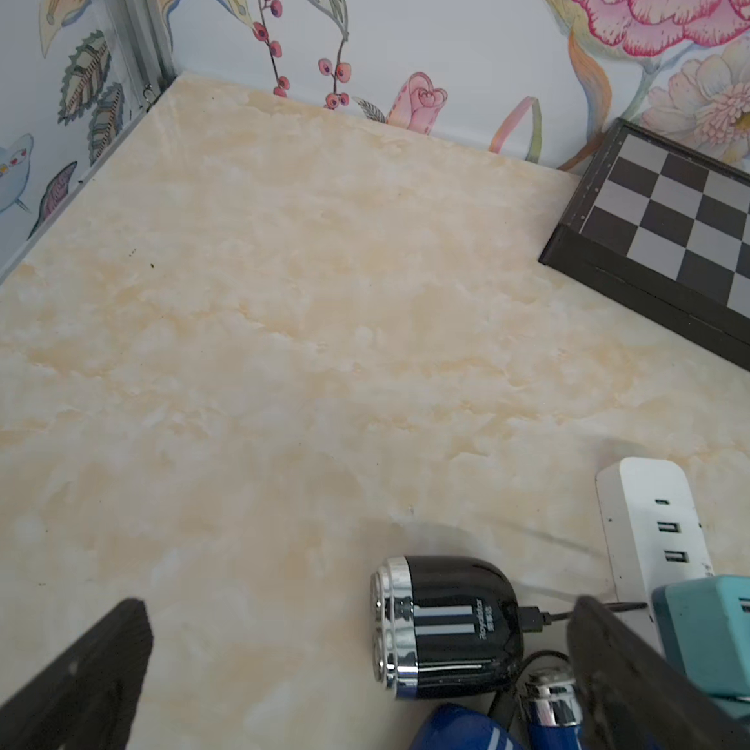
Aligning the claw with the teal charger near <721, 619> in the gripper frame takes 5.7in right and 2.9in down.
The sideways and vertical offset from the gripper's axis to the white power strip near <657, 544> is 6.2in right and 3.5in down.
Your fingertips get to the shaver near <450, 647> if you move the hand 1.6in right, 3.9in down and 2.3in forward.
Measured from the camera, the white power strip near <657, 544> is 9.0in away.
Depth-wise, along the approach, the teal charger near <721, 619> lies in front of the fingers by 2.1in.
